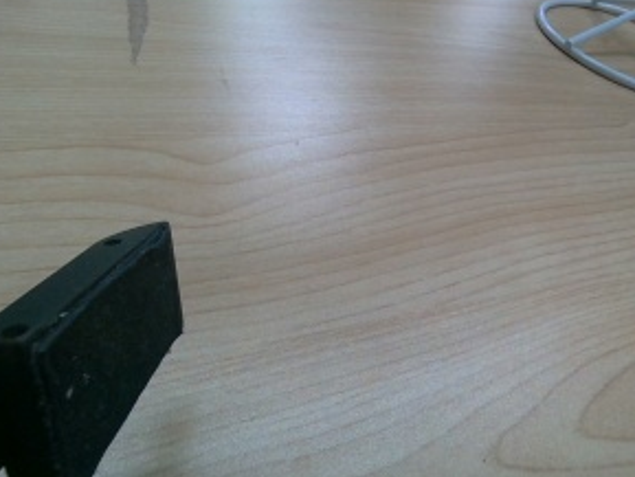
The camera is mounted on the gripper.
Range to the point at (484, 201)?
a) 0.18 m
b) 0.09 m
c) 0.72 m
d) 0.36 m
a) 0.18 m
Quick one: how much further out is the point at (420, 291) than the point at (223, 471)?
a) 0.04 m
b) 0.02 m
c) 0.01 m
a) 0.04 m
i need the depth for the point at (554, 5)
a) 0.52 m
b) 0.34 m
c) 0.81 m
b) 0.34 m
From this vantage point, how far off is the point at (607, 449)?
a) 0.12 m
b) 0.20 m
a) 0.12 m
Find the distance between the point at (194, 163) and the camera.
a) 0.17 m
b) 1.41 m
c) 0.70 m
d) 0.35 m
a) 0.17 m
